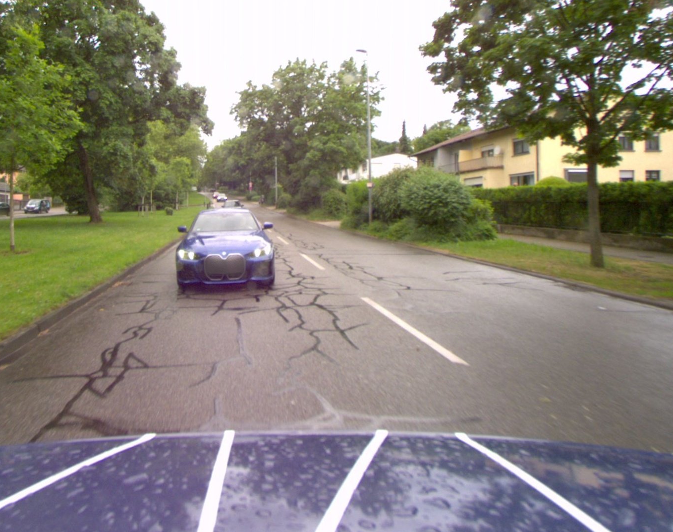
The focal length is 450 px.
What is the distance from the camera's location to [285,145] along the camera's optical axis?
4129 cm

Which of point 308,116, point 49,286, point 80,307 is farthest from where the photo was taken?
point 308,116

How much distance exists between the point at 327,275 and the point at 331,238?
30.3 feet

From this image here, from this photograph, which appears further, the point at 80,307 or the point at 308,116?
the point at 308,116

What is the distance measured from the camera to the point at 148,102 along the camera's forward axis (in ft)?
61.3

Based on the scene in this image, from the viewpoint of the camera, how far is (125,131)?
1853cm

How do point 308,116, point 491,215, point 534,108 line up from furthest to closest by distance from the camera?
point 308,116, point 491,215, point 534,108

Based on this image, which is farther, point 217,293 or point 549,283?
point 549,283

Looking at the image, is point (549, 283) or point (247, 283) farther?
point (549, 283)

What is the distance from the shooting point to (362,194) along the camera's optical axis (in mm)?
22606

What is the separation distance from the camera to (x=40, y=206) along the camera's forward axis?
166ft

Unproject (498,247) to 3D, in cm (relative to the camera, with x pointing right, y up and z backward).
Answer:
(480, 67, -1568)

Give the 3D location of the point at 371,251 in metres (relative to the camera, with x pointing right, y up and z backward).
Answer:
(0.96, 0.50, -15.20)

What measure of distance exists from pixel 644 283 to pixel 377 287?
16.8 ft

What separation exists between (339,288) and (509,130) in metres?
5.18

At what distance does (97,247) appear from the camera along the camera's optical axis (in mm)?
13311

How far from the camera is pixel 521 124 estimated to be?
34.0ft

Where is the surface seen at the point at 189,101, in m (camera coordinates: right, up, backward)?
(-7.42, 8.30, -21.15)

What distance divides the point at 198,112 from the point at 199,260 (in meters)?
15.6

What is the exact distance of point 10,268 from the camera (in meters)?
8.82

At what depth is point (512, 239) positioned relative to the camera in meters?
16.5

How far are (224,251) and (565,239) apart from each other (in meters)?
13.2

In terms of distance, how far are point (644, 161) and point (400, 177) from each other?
27862 millimetres
